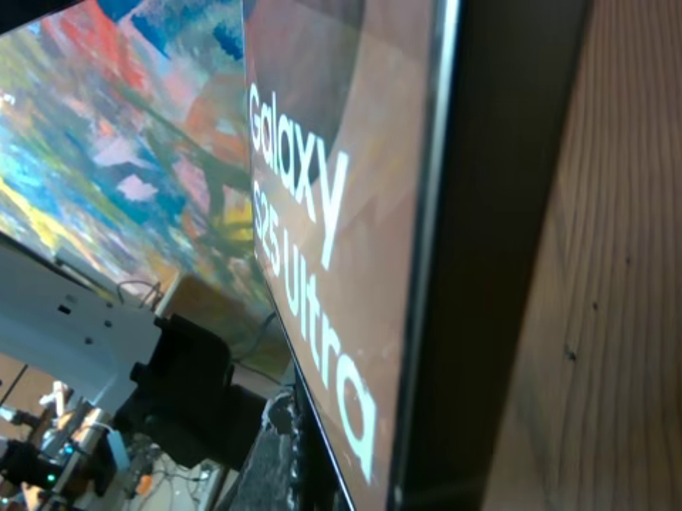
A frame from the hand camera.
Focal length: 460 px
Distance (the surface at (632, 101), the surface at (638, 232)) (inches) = 5
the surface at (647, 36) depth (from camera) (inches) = 14
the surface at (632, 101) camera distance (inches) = 13
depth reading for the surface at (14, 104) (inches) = 42
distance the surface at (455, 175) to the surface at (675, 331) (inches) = 10
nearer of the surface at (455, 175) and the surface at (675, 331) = surface at (455, 175)
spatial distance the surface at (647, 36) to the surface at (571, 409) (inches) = 11
